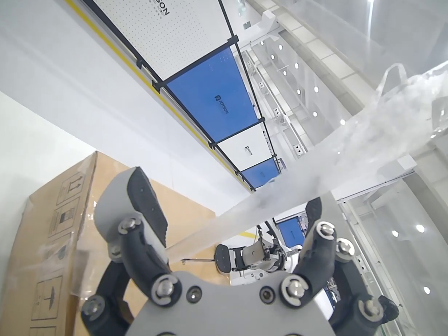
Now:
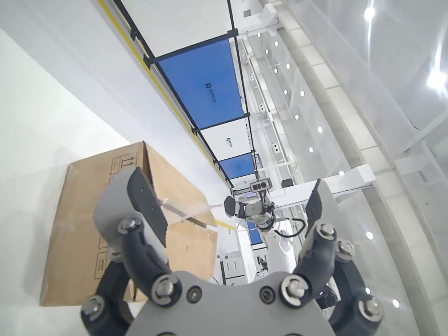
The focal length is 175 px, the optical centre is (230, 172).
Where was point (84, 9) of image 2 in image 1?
[88, 47]
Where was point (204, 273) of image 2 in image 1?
hidden
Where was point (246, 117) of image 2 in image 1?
[262, 123]
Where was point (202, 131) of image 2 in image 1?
[219, 144]
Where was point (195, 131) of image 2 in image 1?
[213, 145]
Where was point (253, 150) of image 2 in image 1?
[274, 155]
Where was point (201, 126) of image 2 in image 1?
[217, 140]
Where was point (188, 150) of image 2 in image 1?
[208, 166]
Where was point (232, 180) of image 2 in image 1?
[257, 189]
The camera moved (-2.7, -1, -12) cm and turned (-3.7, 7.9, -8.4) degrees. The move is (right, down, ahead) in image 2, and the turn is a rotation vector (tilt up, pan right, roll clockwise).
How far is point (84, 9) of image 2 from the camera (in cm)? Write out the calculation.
Same point in image 1: (88, 47)
Lens distortion: too large to triangulate
Depth by eye ≈ 121.1 cm
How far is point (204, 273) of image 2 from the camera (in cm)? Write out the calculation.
Same point in image 1: hidden, so can't triangulate
Depth by eye ≈ 41.1 cm
